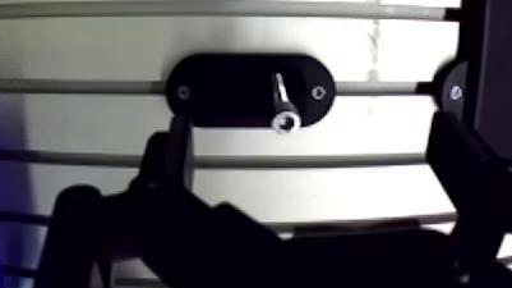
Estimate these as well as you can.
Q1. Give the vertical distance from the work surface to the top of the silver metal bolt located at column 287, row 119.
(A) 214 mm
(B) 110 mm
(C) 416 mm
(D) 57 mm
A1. (D) 57 mm

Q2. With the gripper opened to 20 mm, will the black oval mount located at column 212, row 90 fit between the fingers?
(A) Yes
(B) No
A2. (B) No

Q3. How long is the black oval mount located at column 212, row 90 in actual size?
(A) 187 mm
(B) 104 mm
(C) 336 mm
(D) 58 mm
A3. (B) 104 mm

